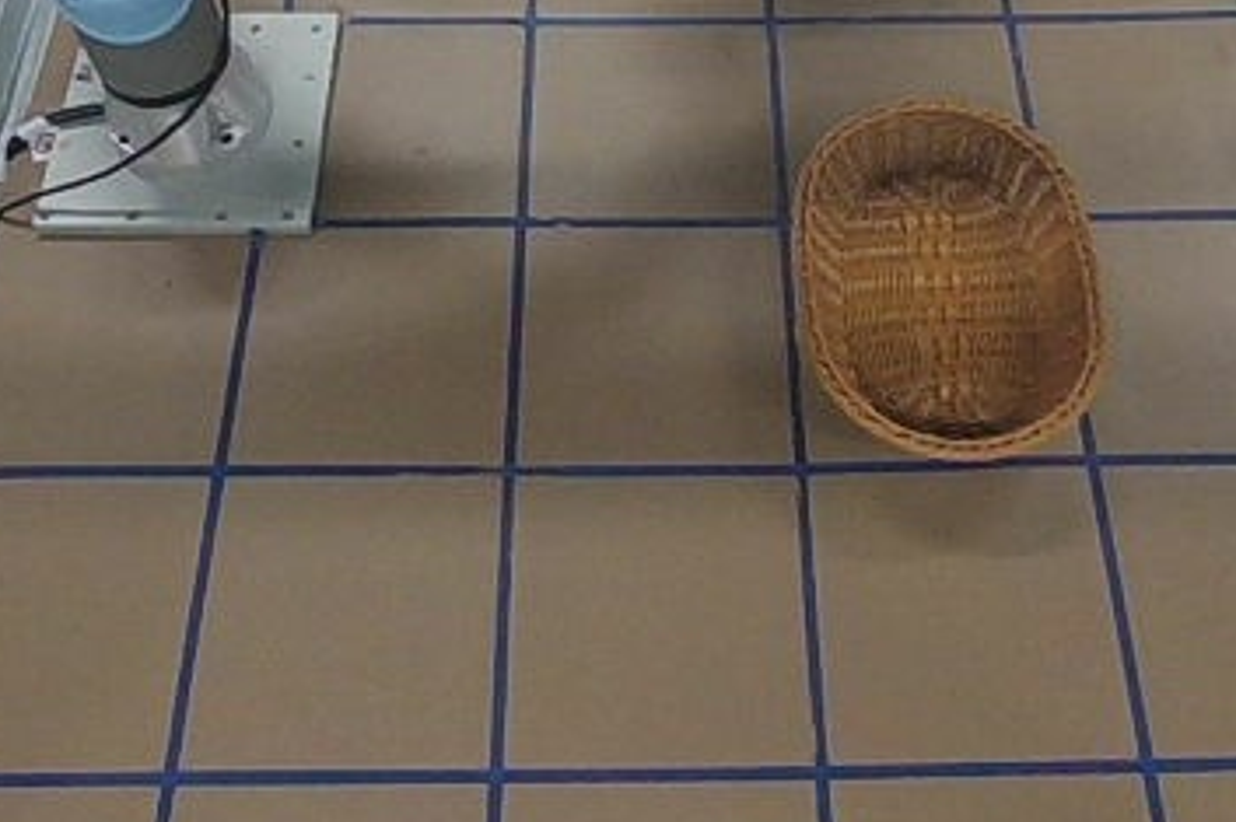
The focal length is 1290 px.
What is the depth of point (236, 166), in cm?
119.3
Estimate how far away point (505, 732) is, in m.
0.959
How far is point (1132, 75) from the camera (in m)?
1.258
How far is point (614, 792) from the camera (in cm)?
93.8
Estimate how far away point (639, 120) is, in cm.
123.7
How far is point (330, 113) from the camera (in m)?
1.231
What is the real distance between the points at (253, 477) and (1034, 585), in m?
0.632
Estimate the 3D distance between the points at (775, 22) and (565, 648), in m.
0.652
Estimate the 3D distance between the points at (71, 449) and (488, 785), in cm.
44.6
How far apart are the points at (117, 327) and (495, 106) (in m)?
0.397
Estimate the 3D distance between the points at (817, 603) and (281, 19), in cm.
76.3
